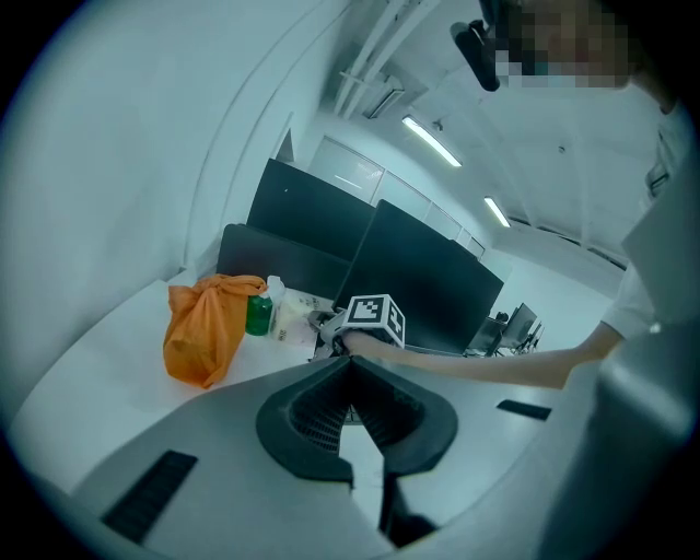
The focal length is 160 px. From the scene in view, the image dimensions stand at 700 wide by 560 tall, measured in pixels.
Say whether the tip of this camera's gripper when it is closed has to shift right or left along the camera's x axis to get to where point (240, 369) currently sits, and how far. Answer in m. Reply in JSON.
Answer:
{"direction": "left", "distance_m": 0.249}

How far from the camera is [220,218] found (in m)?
0.76

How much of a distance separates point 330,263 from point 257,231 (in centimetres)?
21.8

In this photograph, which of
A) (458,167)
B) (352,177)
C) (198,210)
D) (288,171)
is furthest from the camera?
(458,167)

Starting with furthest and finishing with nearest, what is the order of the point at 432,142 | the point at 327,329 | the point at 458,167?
the point at 458,167
the point at 432,142
the point at 327,329

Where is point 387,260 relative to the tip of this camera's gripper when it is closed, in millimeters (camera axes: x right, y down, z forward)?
(81, -92, 254)

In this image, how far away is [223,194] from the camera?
0.69 meters

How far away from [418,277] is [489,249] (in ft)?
17.41

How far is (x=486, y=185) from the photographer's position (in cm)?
297.6

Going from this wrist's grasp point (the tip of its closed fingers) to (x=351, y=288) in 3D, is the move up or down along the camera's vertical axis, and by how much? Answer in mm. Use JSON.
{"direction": "up", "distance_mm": 31}

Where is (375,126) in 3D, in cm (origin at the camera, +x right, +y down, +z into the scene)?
(46.7, -256.4, 219.8)

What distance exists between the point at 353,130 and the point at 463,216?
116.10 inches

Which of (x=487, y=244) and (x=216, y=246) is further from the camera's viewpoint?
(x=487, y=244)

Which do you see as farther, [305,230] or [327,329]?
[305,230]

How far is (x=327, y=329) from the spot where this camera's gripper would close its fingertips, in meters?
0.17

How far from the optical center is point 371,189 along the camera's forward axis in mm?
2625

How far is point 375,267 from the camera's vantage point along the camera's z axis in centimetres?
36.4

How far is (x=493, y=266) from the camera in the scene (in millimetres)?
3711

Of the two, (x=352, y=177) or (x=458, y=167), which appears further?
(x=458, y=167)

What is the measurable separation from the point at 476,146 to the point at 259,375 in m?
4.00

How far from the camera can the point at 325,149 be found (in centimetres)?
220.5

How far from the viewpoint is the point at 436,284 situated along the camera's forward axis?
0.41 meters

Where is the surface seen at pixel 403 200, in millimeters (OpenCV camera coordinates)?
(1015, -1430, 2814)

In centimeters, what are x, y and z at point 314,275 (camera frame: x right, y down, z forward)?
(-9.7, -0.9, 47.4)

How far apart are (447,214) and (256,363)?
400.1cm

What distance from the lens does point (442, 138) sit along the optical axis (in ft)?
7.69

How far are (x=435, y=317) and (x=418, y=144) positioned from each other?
11.289 ft
